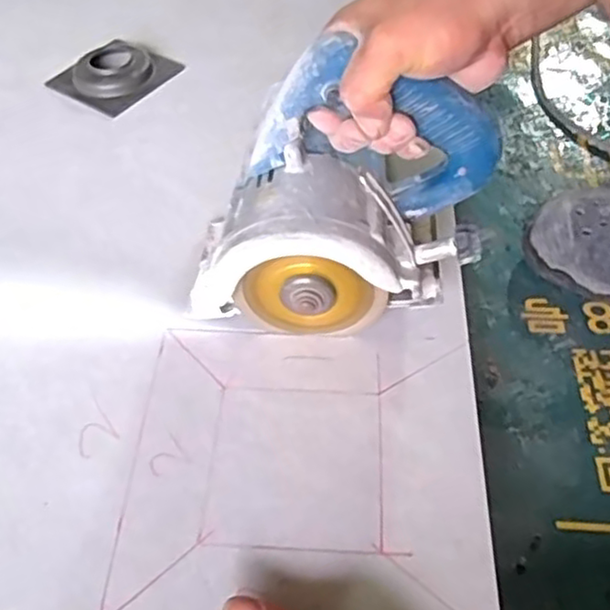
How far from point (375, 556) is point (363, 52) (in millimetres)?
269

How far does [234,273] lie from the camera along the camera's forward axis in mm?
408

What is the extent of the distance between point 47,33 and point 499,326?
56.3 cm

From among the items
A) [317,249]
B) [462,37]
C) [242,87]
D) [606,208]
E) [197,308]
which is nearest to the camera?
[462,37]

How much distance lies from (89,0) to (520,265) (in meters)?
0.562

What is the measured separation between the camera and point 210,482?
400 mm

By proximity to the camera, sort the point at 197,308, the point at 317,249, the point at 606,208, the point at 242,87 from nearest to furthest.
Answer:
the point at 317,249 → the point at 197,308 → the point at 606,208 → the point at 242,87

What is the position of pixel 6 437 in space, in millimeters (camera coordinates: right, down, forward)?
(-187, 83, 425)

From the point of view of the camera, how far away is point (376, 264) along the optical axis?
1.311 feet

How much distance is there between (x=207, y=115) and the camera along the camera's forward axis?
0.637m

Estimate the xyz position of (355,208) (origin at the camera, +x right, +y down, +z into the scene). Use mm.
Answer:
(30, -57, 405)

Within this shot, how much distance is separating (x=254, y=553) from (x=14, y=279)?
280 mm

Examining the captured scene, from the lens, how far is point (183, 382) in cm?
44.7

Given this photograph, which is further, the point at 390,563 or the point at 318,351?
the point at 318,351

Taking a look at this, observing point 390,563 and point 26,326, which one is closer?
point 390,563

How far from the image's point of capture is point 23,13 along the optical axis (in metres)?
0.751

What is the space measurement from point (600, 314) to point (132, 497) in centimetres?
37.7

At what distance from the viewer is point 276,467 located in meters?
0.406

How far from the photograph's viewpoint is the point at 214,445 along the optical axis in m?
0.416

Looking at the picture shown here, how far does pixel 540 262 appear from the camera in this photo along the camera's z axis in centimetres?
55.7

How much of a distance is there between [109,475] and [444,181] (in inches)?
10.74

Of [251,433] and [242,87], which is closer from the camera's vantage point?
[251,433]

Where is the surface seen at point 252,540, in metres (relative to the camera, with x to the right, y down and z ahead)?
(-0.029, 0.131, 0.381)
